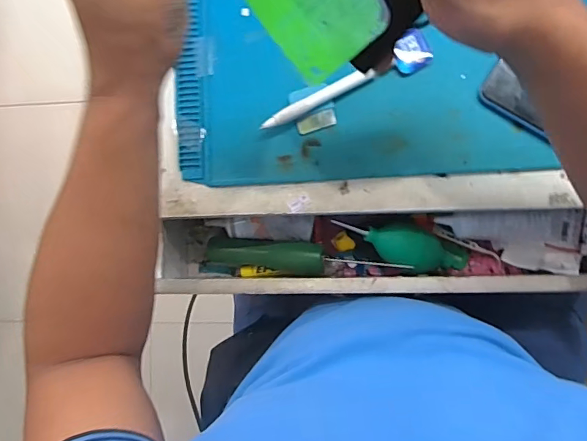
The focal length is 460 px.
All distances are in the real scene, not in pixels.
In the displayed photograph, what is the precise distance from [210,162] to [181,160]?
0.096 feet

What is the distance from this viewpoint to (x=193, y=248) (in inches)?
22.25

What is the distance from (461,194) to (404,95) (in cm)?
10.7

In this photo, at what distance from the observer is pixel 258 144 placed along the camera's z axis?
1.495 ft

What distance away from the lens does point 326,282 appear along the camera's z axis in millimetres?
455

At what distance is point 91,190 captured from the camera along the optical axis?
348mm

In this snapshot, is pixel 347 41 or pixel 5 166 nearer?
pixel 347 41

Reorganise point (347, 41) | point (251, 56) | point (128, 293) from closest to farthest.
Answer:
point (347, 41)
point (128, 293)
point (251, 56)

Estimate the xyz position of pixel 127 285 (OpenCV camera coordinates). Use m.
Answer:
(-0.135, 0.054, 0.376)

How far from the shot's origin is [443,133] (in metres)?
0.431

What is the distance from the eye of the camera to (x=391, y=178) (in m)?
0.438

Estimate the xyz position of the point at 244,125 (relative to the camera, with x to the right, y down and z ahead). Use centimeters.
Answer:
(-4.7, -9.1, 46.0)

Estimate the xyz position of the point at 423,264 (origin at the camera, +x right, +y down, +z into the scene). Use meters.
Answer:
(0.138, 0.047, 0.482)

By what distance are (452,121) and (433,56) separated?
65 mm

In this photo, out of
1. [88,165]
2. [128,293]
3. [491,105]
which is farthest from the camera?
[491,105]

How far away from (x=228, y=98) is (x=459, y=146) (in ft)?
0.744

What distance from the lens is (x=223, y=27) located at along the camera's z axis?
476mm

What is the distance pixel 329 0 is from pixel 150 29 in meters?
0.113

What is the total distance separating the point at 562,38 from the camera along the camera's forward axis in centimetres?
26.8

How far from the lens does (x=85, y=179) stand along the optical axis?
13.61 inches

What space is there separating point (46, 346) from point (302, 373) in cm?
20.1

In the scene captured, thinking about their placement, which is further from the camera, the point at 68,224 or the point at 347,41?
the point at 68,224
